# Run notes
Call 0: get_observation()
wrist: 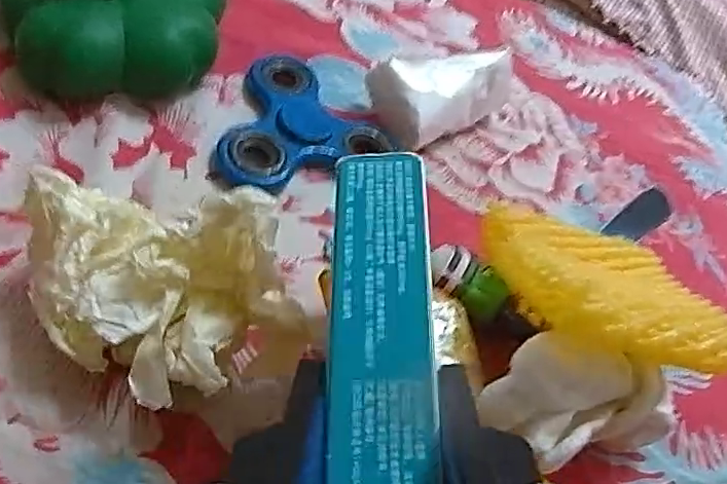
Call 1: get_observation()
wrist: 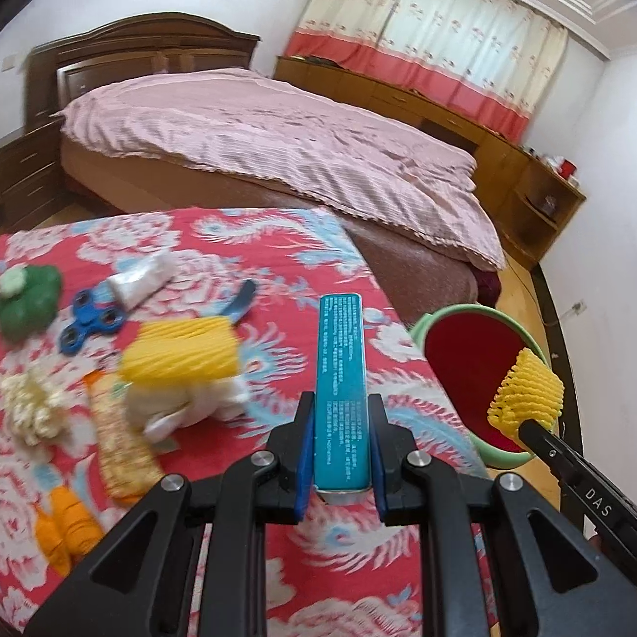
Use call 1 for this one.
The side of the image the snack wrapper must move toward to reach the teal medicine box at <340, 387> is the right.
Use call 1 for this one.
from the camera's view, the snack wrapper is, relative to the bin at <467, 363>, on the left.
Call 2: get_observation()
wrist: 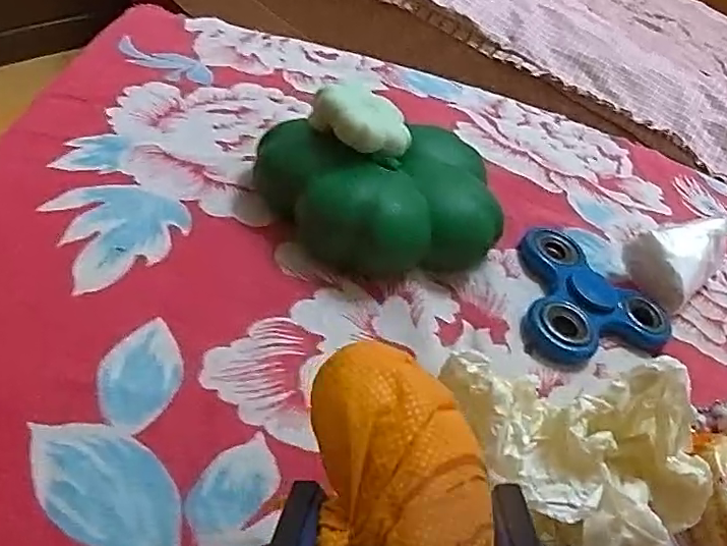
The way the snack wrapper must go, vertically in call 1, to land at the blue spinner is up.
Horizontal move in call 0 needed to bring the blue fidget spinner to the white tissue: right.
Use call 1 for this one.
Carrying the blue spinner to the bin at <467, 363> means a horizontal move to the right in the frame.
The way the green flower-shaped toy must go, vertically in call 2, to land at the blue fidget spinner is down.
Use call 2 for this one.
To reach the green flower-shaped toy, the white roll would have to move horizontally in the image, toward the left.
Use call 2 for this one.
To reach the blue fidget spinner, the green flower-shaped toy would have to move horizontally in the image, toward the right.
